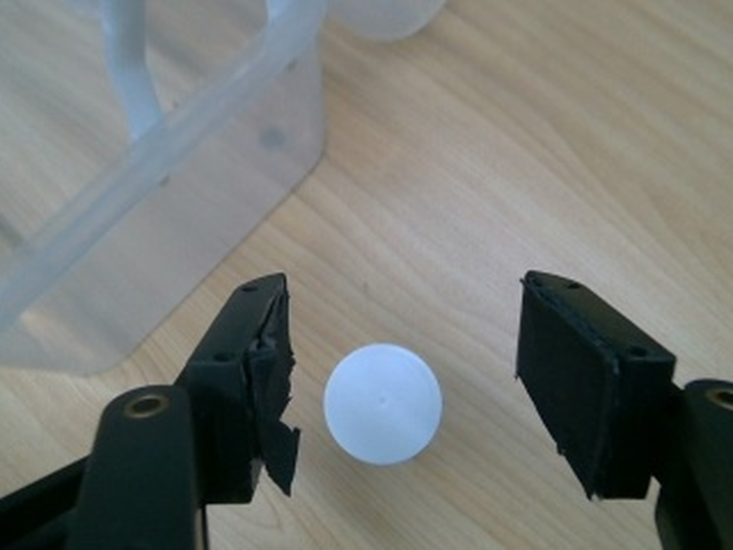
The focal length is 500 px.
point [475, 397] depth from viewpoint: 22.0 cm
true distance point [539, 484] to point [527, 241]: 11.0 cm
Distance (point [475, 397], point [658, 230]): 12.6 cm
point [539, 484]-to-point [658, 230] depth gap: 3.5 cm
point [452, 503] distance from point [450, 477]: 1.0 cm
